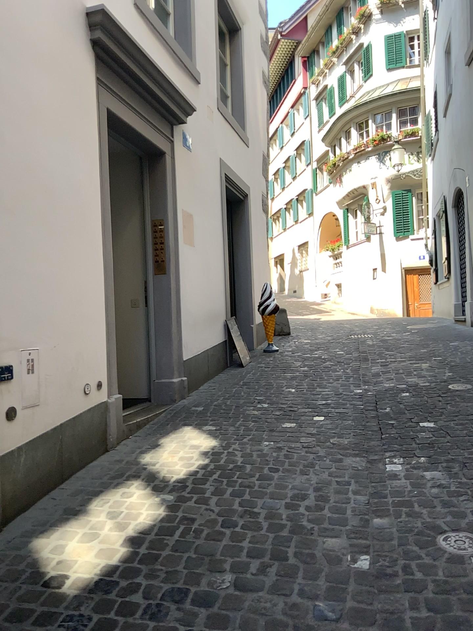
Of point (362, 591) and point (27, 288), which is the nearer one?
point (362, 591)

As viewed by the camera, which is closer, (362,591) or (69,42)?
(362,591)

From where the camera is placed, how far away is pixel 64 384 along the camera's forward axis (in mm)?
3086

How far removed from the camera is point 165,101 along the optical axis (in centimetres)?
464

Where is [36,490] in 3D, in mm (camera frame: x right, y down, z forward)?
(-1060, 935, 2775)

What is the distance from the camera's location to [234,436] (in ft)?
12.0

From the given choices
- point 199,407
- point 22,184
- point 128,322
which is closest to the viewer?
point 22,184

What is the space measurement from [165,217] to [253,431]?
2.22 meters

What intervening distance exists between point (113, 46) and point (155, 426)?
278 cm

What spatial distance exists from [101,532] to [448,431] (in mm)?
2274

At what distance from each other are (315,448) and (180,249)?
243cm

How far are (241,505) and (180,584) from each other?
0.65 m

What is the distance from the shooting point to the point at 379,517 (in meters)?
2.44

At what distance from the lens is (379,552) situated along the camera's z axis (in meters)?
2.17

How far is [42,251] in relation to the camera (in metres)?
2.89

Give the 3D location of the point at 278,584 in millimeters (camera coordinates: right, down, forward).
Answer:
(154, 1021, 1982)

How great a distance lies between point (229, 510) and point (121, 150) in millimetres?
3294

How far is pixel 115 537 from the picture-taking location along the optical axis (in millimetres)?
2352

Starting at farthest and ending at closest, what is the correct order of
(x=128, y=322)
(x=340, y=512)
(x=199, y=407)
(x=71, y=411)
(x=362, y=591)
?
(x=128, y=322), (x=199, y=407), (x=71, y=411), (x=340, y=512), (x=362, y=591)

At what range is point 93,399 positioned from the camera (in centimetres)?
343

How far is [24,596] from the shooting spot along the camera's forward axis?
1971 mm

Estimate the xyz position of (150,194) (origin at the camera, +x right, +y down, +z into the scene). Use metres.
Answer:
(-0.82, -1.12, 4.94)

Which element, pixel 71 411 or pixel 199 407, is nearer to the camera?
pixel 71 411
